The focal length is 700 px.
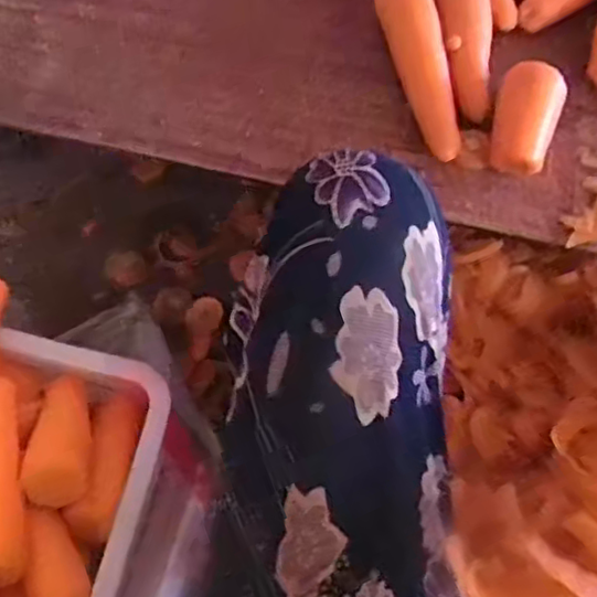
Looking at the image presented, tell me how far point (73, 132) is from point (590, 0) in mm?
456

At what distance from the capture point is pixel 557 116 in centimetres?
52.8

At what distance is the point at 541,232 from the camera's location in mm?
520

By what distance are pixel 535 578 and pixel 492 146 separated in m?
0.305

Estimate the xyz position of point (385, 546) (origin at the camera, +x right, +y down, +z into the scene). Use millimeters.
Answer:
(46, 132, 385)

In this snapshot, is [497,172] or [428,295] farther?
[497,172]

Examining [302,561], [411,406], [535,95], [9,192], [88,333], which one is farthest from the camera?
[9,192]

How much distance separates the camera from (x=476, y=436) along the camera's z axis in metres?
0.578

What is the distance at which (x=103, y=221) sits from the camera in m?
0.919

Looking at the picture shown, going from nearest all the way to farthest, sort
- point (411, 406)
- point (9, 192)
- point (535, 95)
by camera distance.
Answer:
point (411, 406)
point (535, 95)
point (9, 192)

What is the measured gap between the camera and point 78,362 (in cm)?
55.8

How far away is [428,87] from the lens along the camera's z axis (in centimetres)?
55.1

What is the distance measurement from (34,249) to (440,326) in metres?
0.732

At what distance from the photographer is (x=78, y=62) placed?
604 mm

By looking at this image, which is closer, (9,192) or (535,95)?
(535,95)

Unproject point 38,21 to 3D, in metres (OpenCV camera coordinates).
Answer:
(-0.242, -0.257, 0.627)

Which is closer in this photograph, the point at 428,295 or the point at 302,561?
the point at 302,561

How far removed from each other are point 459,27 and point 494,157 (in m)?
0.121

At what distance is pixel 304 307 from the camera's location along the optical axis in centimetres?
39.4

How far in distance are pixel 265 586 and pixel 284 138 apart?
0.341 meters

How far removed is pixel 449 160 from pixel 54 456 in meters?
0.368

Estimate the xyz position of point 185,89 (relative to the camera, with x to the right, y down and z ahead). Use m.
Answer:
(-0.095, -0.176, 0.577)

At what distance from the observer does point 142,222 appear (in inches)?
36.34
